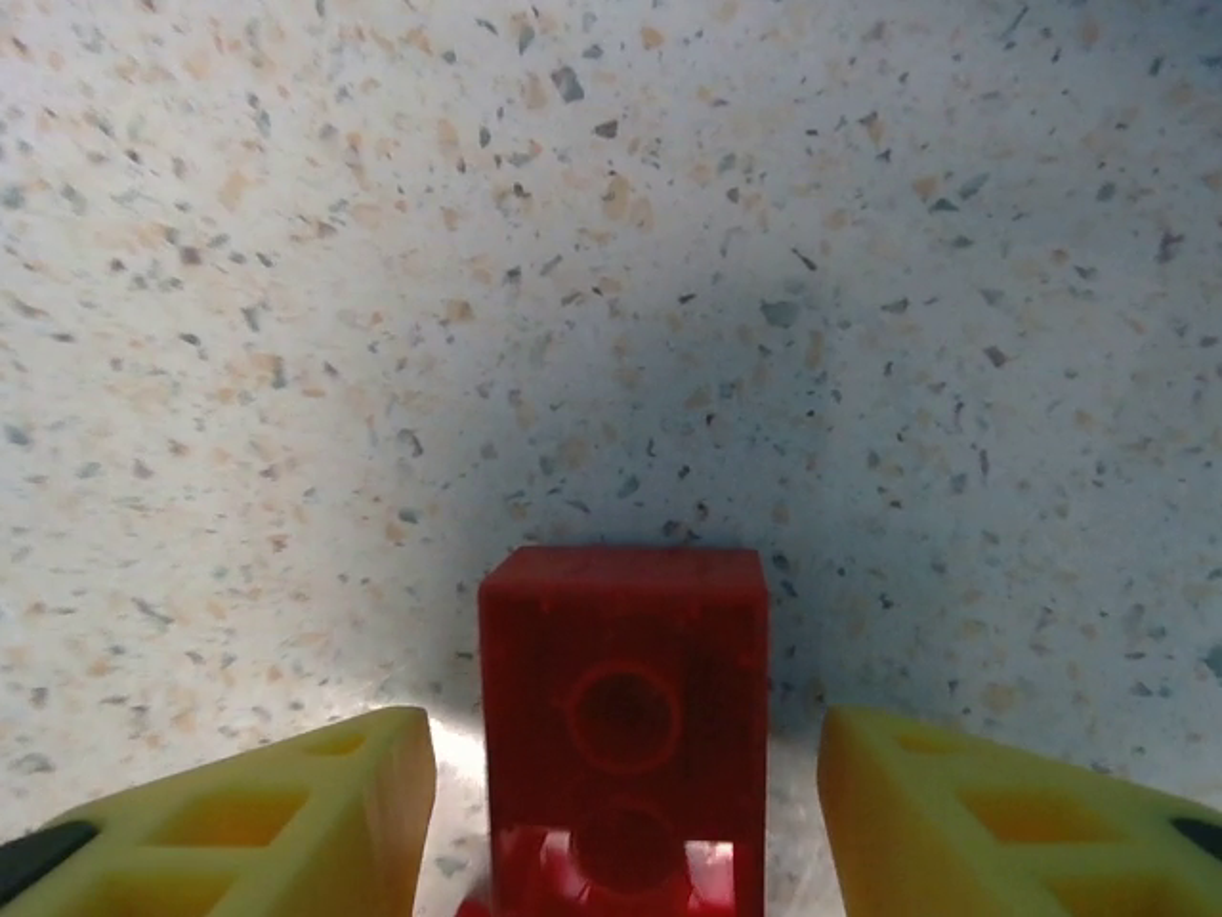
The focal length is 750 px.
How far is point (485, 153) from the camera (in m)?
0.099
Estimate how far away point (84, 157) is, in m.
0.106
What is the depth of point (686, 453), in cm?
10.0
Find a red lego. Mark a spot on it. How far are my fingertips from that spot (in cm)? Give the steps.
Where the fingertips would meet: pixel (625, 743), depth: about 9.3 cm
Red lego: pixel (621, 654), depth: about 8.2 cm
Ahead = object depth - fingertip depth = 8.2 - 9.3 = -1.1 cm
Right of the fingertips: about -0.1 cm
Down from the fingertips: about -1.4 cm
Distance = sqrt(ahead^2 + right^2 + down^2) = sqrt((-1.1)^2 + (-0.1)^2 + (-1.4)^2) = 1.8 cm
